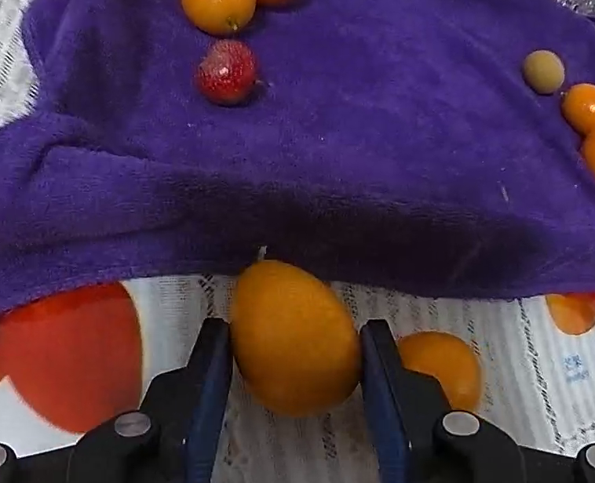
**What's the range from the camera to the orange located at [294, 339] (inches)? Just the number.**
4.3

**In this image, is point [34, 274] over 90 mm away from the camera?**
yes

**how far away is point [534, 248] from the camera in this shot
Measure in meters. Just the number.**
0.155

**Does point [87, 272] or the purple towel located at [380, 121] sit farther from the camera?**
purple towel located at [380, 121]

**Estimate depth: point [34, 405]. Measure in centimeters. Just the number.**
11.0

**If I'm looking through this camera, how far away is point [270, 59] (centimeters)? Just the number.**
19.5

